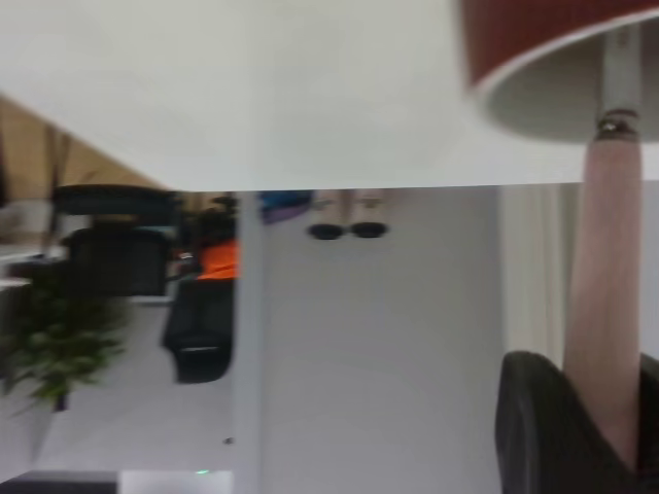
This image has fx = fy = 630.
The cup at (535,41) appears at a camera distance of 0.1 m.
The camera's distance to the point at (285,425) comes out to 1.6 m.
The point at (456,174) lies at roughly 0.6 m from the camera.
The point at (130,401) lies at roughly 4.9 m from the camera.
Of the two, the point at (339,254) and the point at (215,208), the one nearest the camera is the point at (339,254).
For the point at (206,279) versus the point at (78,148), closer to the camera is the point at (78,148).
